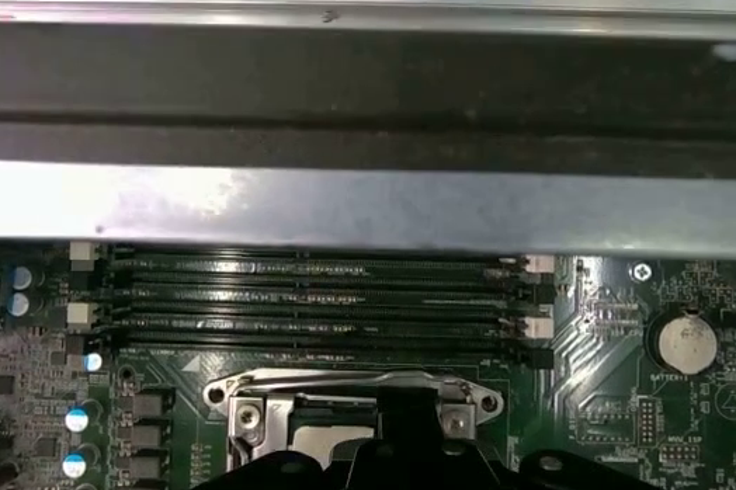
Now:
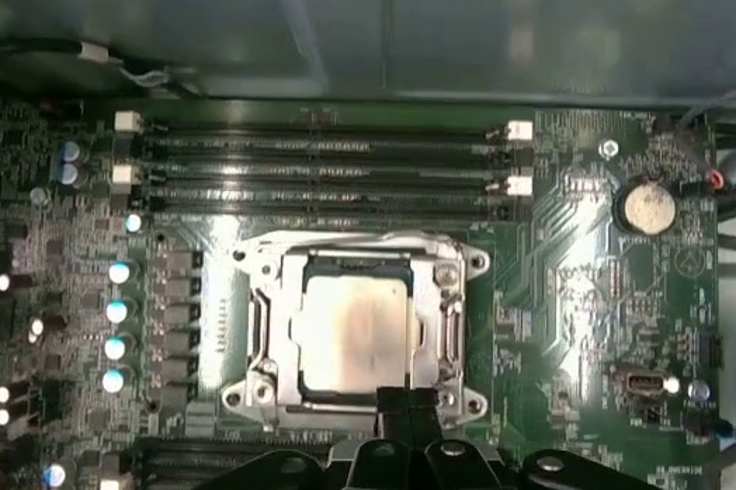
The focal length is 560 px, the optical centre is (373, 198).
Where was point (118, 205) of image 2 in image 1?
[75, 345]
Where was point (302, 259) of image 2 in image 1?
[288, 403]
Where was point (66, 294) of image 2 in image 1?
[18, 438]
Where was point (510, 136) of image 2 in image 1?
[529, 268]
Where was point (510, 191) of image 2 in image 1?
[528, 332]
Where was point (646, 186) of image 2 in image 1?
[684, 318]
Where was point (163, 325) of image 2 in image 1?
[129, 475]
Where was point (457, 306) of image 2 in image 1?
hidden
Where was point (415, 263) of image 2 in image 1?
hidden
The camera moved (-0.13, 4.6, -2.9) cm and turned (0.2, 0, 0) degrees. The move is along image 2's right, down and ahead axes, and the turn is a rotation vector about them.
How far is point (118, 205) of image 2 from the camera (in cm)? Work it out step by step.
Match in image 1: (75, 345)
Lens distortion: small
Without the rotation = (75, 345) rotated by (-0.2, 0, 0) degrees = (75, 347)
Disparity in y = 347 - 205 = 142 px
Pixels from centre = 347 - 198 = 149 px
Depth = (focal length * move down - pixels from centre * move ahead) / disparity = (560 * 4.6 - 149 * (-2.9)) / 142 = (2576 - (-432.1)) / 142 = 3008.1 / 142 = 21.2 cm
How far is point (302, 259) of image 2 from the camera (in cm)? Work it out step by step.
Match in image 1: (288, 403)
Lens distortion: small
Without the rotation = (288, 403) rotated by (-0.2, 0, 0) degrees = (288, 405)
Disparity in y = 405 - 259 = 146 px
Pixels from centre = 405 - 198 = 207 px
Depth = (focal length * move down - pixels from centre * move ahead) / disparity = (560 * 4.6 - 207 * (-2.9)) / 146 = (2576 - (-600.3)) / 146 = 3176.3 / 146 = 21.8 cm
